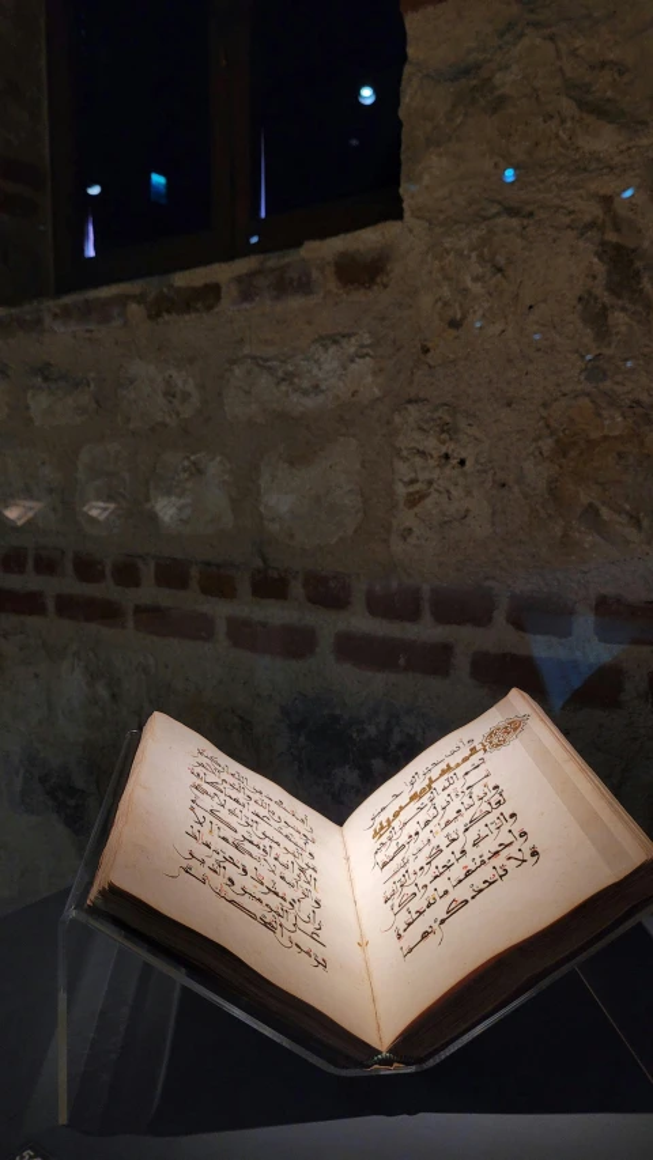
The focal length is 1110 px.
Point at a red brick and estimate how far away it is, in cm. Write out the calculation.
Position in the image: (393, 654)
Opposite edges: (333, 646), (450, 661)
Span in pixels = sqrt((450 - 333)**2 + (661 - 646)**2) = 118 px
Actual span ~ 23.4 cm
Distance from the camera = focal length * actual span / span in pixels = 1110 * 23.4 / 118 = 220.1 cm
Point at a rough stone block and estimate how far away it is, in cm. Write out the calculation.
Position in the image: (437, 482)
Opposite edges: (437, 404), (441, 555)
Span in pixels = sqrt((441 - 437)**2 + (555 - 404)**2) = 151 px
Actual span ~ 29.0 cm
Distance from the camera = focal length * actual span / span in pixels = 1110 * 29.0 / 151 = 213.2 cm
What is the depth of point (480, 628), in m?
2.109
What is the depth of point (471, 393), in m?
2.092
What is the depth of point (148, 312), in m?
2.445
